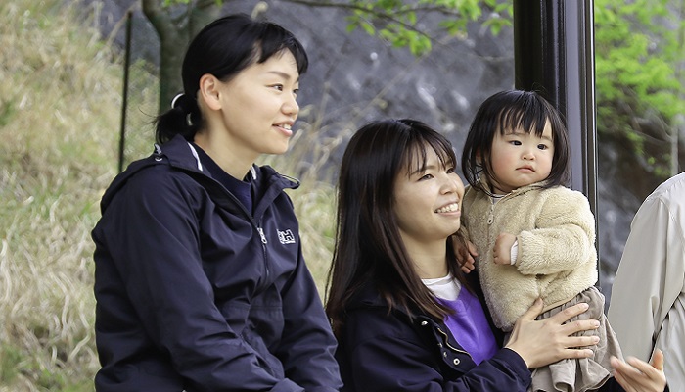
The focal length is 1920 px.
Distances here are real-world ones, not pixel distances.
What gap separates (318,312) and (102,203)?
0.65 metres

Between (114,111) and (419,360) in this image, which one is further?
(114,111)

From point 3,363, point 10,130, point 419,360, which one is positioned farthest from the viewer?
point 10,130

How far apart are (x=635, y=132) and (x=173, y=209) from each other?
49.6 ft

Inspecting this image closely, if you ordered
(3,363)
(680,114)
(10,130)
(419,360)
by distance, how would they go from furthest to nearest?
(680,114) > (10,130) > (3,363) > (419,360)

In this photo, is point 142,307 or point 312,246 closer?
point 142,307

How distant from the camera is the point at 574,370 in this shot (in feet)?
16.7

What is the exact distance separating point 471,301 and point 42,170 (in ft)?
23.2

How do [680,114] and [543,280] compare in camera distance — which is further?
[680,114]

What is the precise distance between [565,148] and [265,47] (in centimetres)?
128

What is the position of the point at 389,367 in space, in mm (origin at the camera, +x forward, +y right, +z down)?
(4828, 120, 430)

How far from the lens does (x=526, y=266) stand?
5031mm

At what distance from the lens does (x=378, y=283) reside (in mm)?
5078

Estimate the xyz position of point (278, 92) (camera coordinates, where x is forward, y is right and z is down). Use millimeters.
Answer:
(4520, -151, -244)

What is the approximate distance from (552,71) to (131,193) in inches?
94.3

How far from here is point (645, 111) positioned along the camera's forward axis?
749 inches

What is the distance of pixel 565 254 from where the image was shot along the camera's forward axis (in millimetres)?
5020

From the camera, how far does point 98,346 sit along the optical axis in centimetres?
414

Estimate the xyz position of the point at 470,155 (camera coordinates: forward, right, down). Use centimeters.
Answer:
(554, 37, -12)

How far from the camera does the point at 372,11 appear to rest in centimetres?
1124

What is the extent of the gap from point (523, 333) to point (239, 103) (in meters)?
1.09

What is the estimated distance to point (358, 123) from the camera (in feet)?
52.6

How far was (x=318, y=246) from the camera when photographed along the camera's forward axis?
42.2 ft
